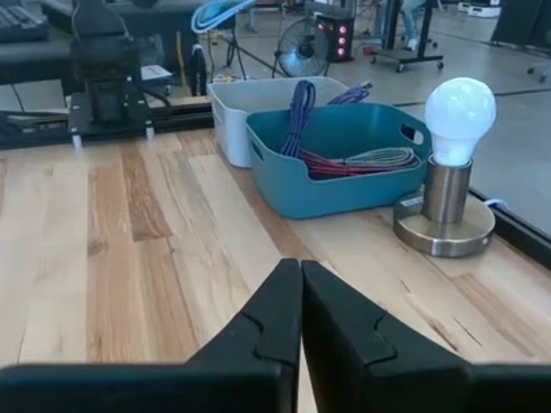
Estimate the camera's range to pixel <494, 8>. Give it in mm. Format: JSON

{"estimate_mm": 5514}

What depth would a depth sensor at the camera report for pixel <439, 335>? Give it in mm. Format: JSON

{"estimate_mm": 323}

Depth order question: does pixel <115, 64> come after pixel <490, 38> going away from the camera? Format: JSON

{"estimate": false}

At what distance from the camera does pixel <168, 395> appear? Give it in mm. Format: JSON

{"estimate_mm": 36}

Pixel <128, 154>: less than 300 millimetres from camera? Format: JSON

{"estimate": false}

